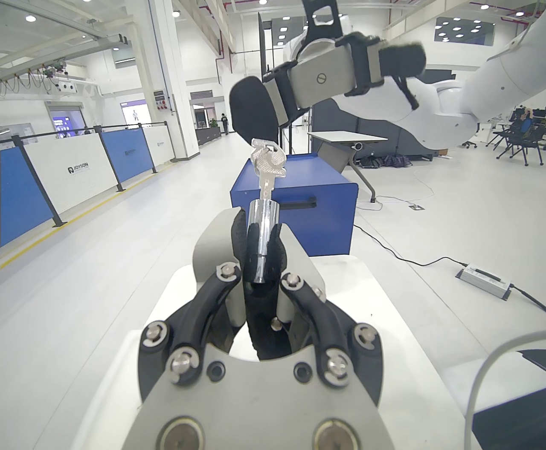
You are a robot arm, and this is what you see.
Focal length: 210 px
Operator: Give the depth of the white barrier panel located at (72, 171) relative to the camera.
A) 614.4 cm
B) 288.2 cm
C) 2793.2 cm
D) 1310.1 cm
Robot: B
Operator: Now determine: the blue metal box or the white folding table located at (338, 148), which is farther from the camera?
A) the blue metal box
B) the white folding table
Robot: B
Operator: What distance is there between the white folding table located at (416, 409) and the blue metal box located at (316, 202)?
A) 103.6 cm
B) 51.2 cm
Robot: B
